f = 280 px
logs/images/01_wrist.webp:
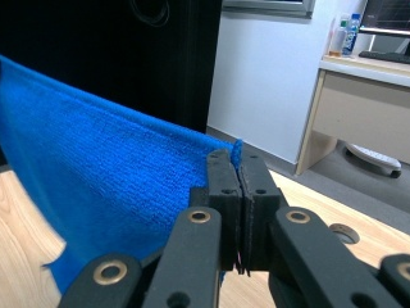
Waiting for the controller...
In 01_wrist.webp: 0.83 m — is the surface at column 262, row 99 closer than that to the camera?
nope

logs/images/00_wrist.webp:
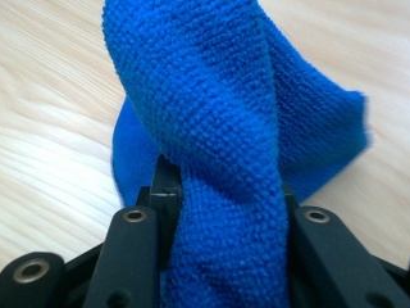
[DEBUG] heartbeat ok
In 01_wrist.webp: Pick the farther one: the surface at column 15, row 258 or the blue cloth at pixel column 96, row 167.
the surface at column 15, row 258

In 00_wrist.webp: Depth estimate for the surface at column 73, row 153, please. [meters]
0.16 m

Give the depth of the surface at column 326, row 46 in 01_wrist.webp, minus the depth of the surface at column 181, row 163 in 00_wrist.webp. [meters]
1.36 m

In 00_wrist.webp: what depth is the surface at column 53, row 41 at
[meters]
0.21 m

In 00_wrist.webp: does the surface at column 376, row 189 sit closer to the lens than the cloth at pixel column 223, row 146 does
nope

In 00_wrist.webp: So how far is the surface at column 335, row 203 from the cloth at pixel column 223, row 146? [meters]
0.10 m

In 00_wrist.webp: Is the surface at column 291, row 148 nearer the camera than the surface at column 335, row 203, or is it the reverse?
the surface at column 291, row 148

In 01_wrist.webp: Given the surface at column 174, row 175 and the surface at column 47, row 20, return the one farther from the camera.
the surface at column 47, row 20

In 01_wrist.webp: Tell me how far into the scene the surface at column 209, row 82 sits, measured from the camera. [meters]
1.94 m

